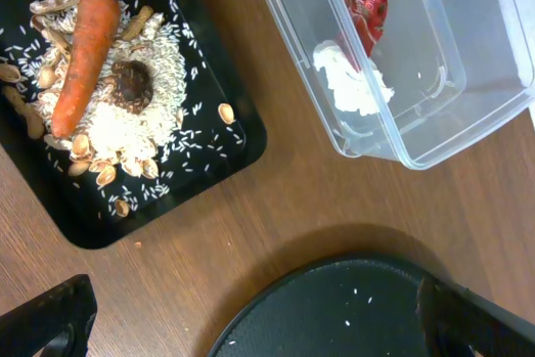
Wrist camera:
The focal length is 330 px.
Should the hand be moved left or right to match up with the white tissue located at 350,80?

Right.

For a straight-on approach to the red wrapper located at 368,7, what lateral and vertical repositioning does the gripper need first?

Right 11 cm, up 8 cm.

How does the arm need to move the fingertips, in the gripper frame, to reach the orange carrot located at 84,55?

Left 14 cm, up 4 cm, forward 20 cm.

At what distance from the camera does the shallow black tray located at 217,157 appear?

About 32 cm.

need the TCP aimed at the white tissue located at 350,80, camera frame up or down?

Up.

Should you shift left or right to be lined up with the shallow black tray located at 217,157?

Left.

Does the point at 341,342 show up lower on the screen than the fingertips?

Yes.

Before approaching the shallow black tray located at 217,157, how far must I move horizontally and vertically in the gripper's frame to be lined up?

Left 4 cm, down 6 cm.

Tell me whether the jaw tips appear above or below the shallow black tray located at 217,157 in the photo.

Below.

